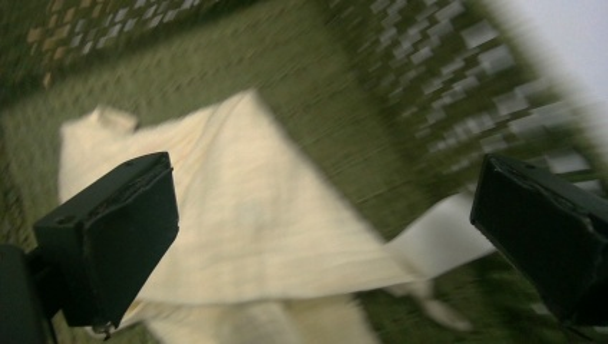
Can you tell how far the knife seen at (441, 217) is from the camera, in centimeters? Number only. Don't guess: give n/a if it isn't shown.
n/a
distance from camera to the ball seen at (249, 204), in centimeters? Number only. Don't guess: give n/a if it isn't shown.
n/a
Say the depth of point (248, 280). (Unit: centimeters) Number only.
19.4
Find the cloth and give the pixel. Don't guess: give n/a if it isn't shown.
(237, 221)
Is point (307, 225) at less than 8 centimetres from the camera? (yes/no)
No
